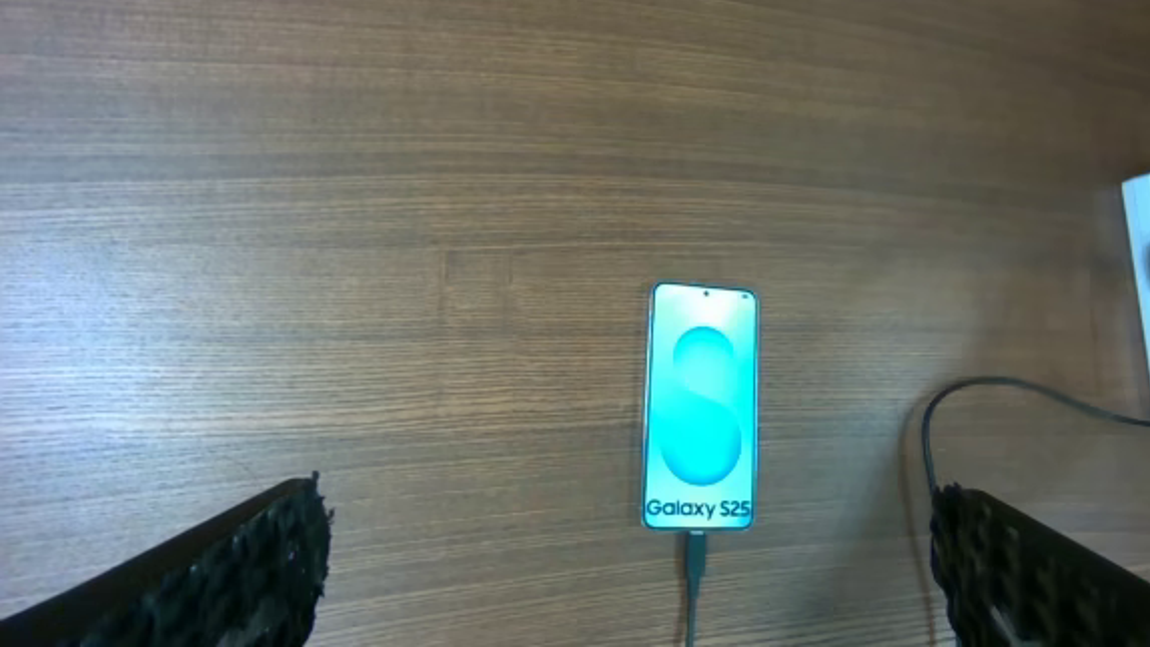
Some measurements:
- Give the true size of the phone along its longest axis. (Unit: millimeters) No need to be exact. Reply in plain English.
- close to 144 millimeters
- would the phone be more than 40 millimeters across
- yes
